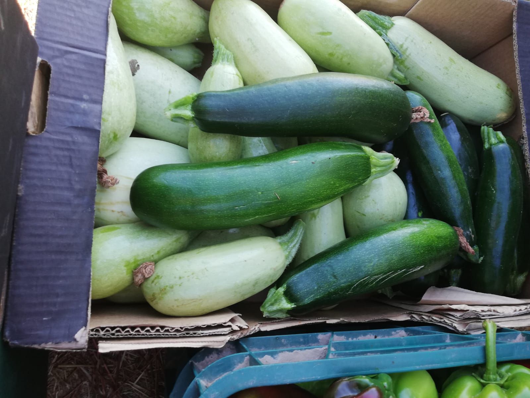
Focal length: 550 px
1. Taking depth into account, what's the distance between the dark green zucchini near x=253, y=187 and the cardboard hand hole near x=39, y=99?
17.2 cm
2. Is the bell pepper stem near x=491, y=351 the larger one, or is the dark green zucchini near x=253, y=187?
the dark green zucchini
3. Tell me how wide the light green marrow near x=219, y=274 is.
4.9 cm
